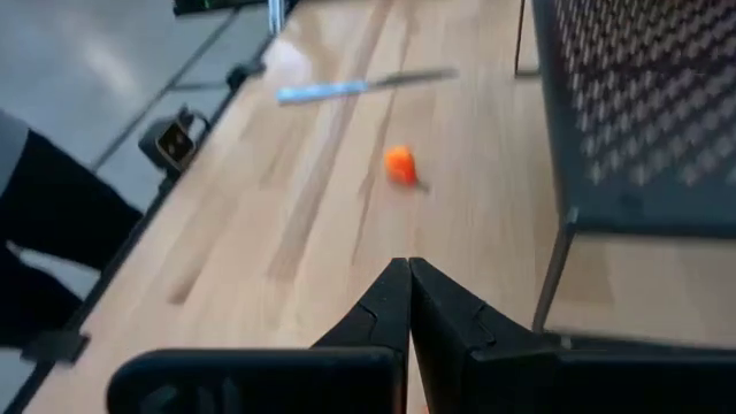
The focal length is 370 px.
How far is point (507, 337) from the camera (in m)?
0.061
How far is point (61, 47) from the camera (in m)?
3.319
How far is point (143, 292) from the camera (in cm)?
33.0
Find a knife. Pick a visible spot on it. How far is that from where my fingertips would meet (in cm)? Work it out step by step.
Where the fingertips would meet: pixel (405, 272), depth ≈ 10.9 cm
Knife: pixel (290, 96), depth ≈ 48.7 cm
Forward = object depth - fingertip depth = 48.7 - 10.9 = 37.8 cm
Right of the fingertips ≈ -11.4 cm
Down from the fingertips ≈ -16.7 cm
Straight-line distance = √(forward² + right² + down²) = √(37.8² + (-11.4)² + (-16.7)²) = 42.9 cm
